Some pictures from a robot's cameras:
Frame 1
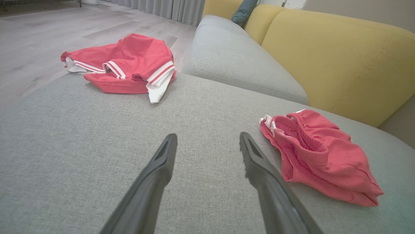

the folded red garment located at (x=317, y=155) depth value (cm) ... 18.0
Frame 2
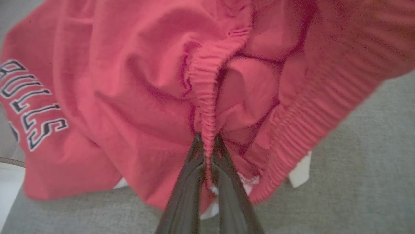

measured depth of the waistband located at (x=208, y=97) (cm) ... 7.8
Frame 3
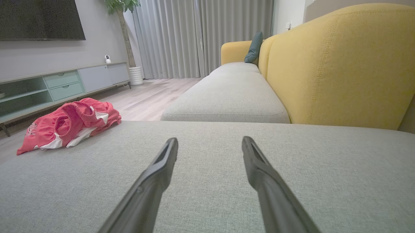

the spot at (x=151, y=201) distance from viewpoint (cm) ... 6.9
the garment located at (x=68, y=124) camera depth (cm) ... 40.7
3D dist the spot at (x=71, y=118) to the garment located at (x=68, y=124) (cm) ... 3.5
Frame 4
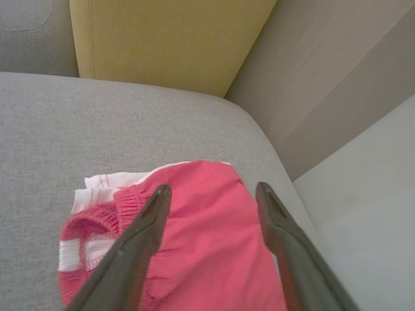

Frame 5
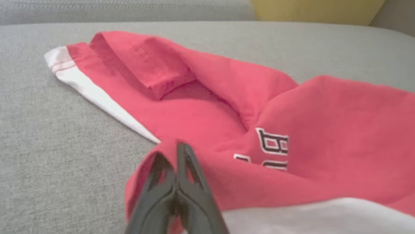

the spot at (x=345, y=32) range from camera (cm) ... 44.3
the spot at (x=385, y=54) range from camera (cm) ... 39.5
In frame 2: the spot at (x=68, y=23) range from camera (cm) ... 9.3
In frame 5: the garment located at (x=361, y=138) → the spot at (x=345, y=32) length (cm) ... 33.1
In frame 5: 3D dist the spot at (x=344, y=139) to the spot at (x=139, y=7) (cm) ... 42.1
